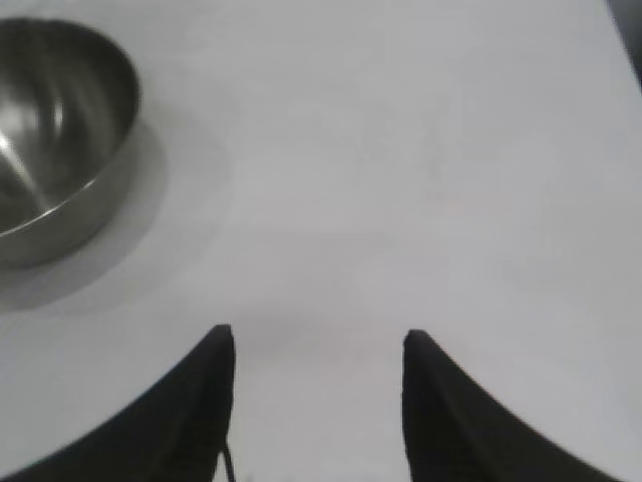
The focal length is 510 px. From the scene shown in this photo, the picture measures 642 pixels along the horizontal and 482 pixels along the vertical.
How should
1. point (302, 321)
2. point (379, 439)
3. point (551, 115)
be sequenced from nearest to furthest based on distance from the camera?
point (379, 439) < point (302, 321) < point (551, 115)

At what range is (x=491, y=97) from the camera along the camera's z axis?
482mm

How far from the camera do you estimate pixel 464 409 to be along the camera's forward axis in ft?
0.285

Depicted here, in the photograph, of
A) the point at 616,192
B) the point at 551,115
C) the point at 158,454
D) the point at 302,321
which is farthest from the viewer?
the point at 551,115

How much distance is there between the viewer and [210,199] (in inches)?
16.25

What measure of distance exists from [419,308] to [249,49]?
319mm

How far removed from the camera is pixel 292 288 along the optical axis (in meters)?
0.367

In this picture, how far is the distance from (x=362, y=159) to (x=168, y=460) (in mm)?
381

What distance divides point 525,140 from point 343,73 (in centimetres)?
18.0

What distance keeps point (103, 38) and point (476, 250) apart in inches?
12.99

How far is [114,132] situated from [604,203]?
39.8cm

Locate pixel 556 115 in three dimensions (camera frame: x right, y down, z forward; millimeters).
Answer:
(209, -103, 468)

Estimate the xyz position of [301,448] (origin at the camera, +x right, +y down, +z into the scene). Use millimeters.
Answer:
(-14, 129, 307)

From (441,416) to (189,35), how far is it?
1.713 ft

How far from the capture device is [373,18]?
0.551 meters

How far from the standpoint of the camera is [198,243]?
38.9 centimetres

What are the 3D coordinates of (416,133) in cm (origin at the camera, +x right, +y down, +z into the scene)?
(8.2, -8.6, 45.6)

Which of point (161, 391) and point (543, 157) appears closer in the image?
point (161, 391)

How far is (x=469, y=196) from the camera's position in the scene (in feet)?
1.364

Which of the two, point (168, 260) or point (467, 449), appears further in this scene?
point (168, 260)

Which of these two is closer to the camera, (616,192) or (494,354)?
(494,354)

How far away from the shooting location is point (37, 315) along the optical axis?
1.164ft

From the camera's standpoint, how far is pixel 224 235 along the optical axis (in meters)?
0.393
